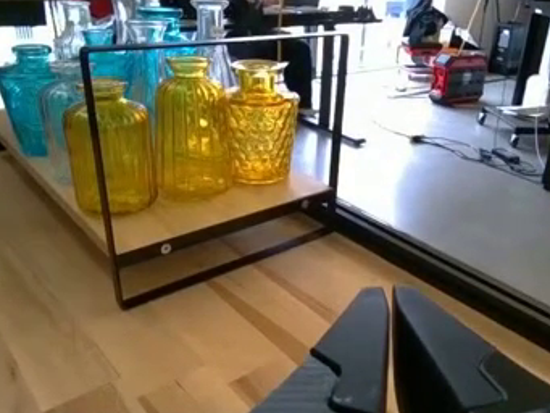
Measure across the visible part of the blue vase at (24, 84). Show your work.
True size ≈ 9.9 cm
Endpoints: (24, 45), (24, 152)
Size in pixels = 152 - 45 = 107 px
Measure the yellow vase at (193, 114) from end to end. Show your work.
True size ≈ 11.2 cm
Endpoints: (193, 57), (193, 197)
Size in pixels = 197 - 57 = 140 px
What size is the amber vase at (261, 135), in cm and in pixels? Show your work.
True size ≈ 10.7 cm
Endpoints: (261, 60), (261, 183)
Size in pixels = 183 - 60 = 123 px
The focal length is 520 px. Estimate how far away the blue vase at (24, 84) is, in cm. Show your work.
Distance from the camera = focal length * true size / size in pixels = 520 * 9.9 / 107 = 48.1 cm
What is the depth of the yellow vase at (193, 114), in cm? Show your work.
Distance from the camera = focal length * true size / size in pixels = 520 * 11.2 / 140 = 41.6 cm
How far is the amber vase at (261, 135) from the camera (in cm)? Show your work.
Distance from the camera = focal length * true size / size in pixels = 520 * 10.7 / 123 = 45.2 cm
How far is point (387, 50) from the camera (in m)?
4.974
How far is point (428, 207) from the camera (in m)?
2.692
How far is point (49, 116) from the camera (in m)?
0.425
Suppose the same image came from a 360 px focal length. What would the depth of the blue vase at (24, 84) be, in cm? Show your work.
Distance from the camera = focal length * true size / size in pixels = 360 * 9.9 / 107 = 33.3 cm
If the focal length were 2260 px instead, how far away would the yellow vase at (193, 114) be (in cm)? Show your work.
Distance from the camera = focal length * true size / size in pixels = 2260 * 11.2 / 140 = 180.8 cm
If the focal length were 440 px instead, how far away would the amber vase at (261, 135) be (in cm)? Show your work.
Distance from the camera = focal length * true size / size in pixels = 440 * 10.7 / 123 = 38.3 cm
